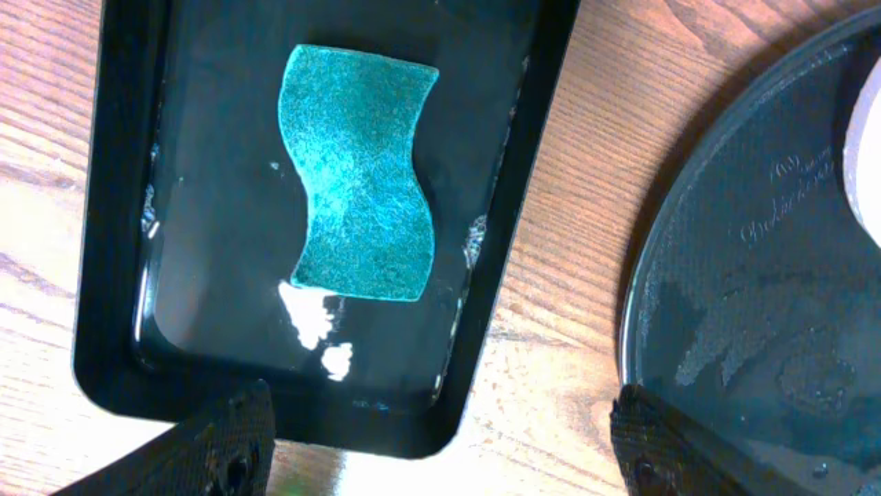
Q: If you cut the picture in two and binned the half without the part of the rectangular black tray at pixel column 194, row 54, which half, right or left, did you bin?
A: right
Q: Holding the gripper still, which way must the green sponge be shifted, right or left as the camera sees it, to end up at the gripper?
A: right
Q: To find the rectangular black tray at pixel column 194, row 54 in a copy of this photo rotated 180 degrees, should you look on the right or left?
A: right
